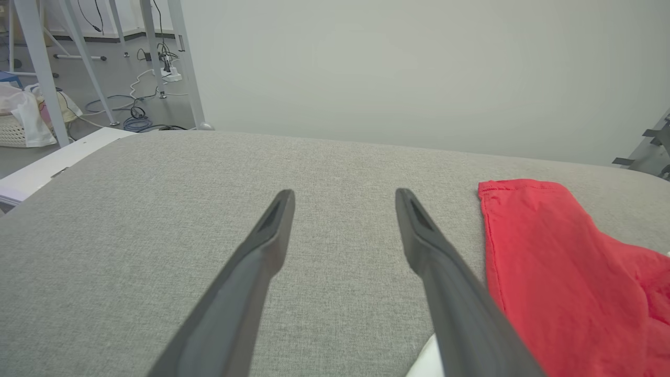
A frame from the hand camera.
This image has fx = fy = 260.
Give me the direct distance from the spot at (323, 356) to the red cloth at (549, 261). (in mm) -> about 201 millimeters
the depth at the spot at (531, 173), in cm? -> about 40.3 centimeters
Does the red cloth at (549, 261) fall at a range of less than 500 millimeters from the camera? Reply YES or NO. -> YES
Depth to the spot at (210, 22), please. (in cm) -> about 53.7 centimeters
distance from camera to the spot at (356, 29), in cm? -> about 52.7 centimeters
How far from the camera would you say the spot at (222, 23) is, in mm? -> about 536 millimeters
